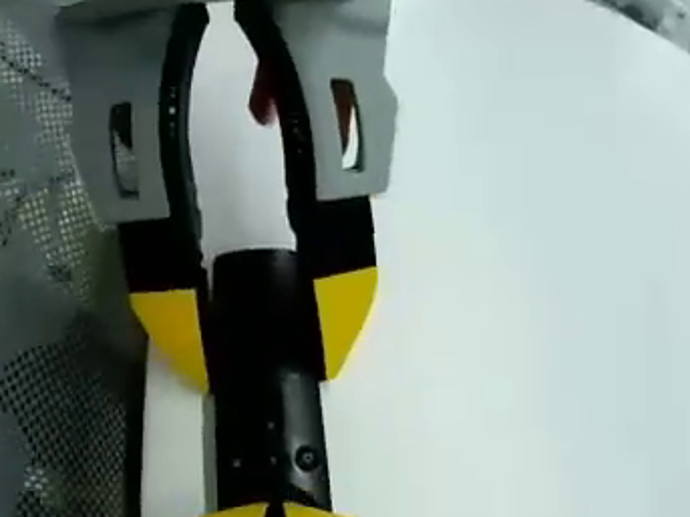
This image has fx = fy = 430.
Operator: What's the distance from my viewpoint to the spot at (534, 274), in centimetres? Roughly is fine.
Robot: 22 centimetres
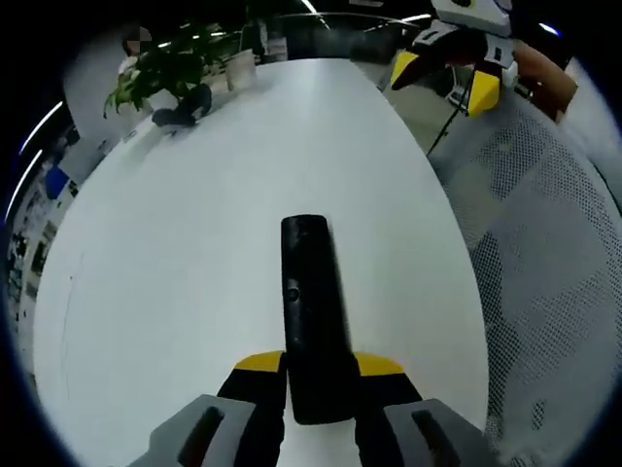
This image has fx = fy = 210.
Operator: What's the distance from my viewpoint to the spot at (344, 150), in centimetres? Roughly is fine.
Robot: 26 centimetres
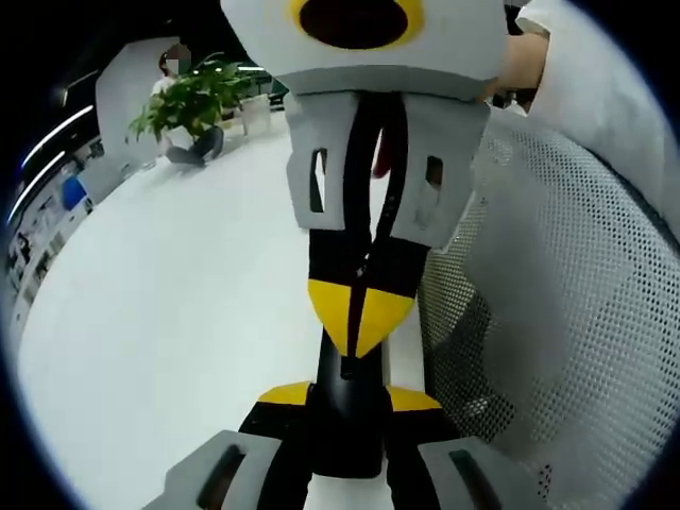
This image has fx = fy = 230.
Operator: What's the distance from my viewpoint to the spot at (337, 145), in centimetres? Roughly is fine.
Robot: 8 centimetres
